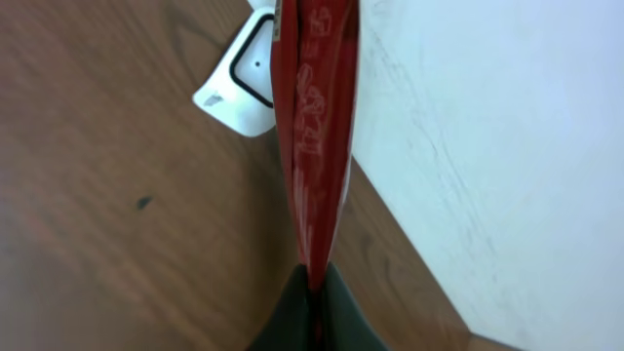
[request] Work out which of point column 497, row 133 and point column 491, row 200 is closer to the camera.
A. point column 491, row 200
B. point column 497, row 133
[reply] B.
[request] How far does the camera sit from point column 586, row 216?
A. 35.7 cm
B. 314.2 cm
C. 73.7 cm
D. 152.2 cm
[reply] A.
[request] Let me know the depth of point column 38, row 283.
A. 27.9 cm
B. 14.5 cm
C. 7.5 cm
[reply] A.
